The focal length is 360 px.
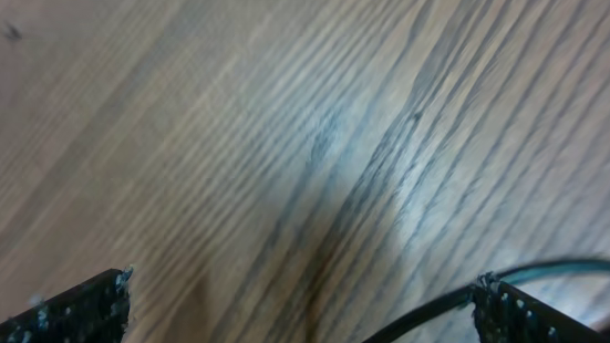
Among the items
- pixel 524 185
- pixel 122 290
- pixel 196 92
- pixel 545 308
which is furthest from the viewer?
pixel 196 92

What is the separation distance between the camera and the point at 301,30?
17.1cm

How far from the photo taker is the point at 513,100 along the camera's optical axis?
15.6cm

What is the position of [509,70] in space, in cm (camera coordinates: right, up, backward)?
(9.1, 4.5, -15.7)

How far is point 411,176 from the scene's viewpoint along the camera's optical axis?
0.158 meters

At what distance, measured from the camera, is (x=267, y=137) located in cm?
16.8

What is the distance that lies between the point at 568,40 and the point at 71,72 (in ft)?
0.783

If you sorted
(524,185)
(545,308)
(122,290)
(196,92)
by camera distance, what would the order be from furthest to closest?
1. (196,92)
2. (524,185)
3. (122,290)
4. (545,308)

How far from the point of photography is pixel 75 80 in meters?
0.184

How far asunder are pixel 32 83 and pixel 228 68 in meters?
0.107

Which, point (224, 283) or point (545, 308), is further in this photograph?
point (224, 283)

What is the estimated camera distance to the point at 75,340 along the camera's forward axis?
0.075 metres

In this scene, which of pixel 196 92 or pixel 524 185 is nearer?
pixel 524 185

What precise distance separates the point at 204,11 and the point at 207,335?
0.509ft

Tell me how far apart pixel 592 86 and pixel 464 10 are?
0.210 feet

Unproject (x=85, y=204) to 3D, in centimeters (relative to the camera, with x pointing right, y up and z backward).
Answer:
(-10.8, -1.6, -17.6)

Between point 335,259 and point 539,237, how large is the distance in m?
0.086

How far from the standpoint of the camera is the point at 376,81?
0.538 ft

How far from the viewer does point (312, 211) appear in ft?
0.532

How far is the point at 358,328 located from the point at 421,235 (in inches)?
1.90

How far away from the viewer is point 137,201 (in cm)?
17.3

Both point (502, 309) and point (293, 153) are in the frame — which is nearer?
point (502, 309)

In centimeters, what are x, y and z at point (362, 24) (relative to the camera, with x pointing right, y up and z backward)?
(2.7, 6.9, -16.7)
